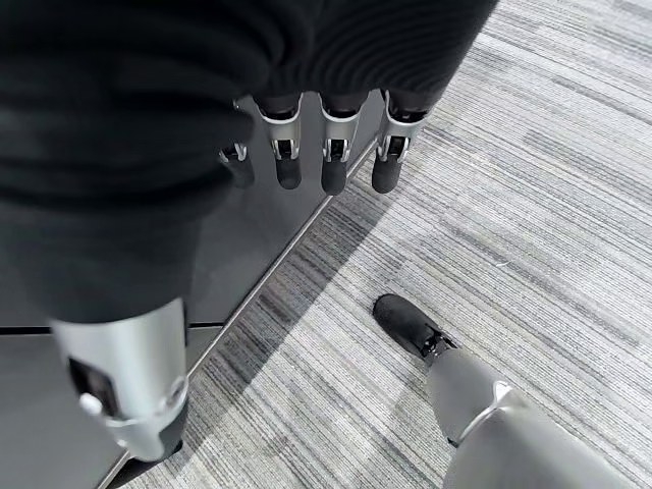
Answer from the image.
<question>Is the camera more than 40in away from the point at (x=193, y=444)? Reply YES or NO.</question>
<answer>NO.</answer>
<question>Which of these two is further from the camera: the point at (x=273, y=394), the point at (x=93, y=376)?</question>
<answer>My answer is the point at (x=273, y=394).</answer>
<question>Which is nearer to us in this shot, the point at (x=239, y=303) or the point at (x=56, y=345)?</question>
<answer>Going with the point at (x=56, y=345).</answer>
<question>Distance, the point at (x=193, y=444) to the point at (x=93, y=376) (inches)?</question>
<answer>Around 23.9in, point to point.</answer>
